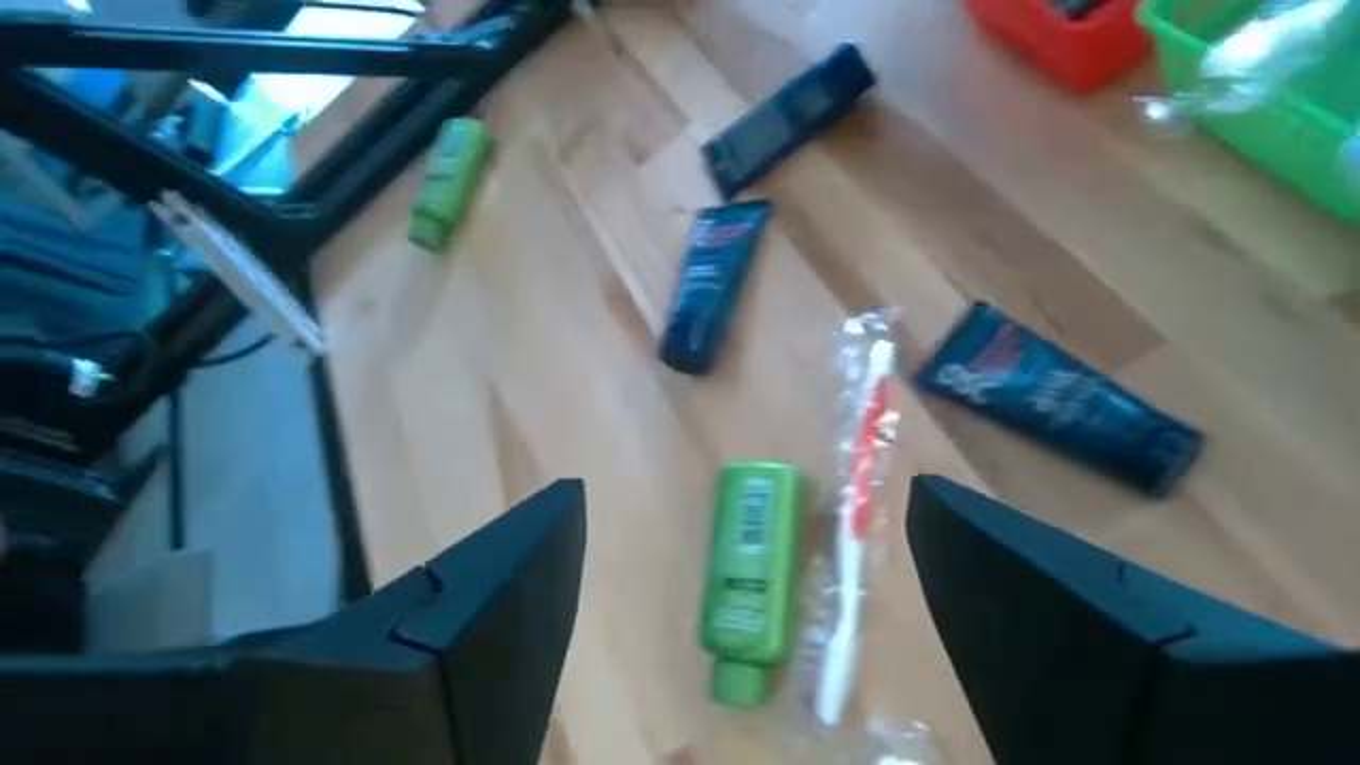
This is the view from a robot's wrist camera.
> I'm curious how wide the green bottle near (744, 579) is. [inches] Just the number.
1.4
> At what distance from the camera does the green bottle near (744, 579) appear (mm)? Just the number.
280
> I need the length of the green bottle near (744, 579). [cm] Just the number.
9.7
